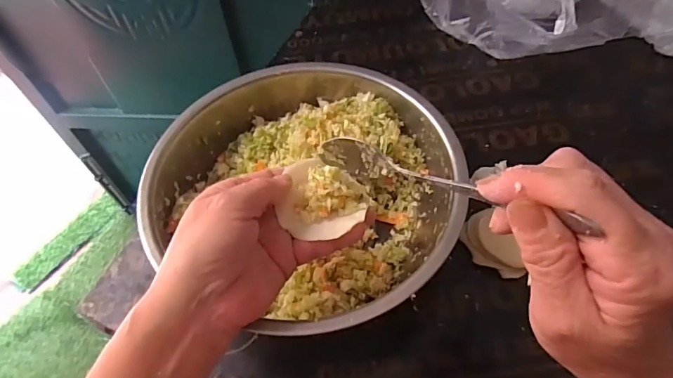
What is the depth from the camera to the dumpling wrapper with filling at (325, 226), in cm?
30.0
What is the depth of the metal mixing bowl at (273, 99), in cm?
38.1
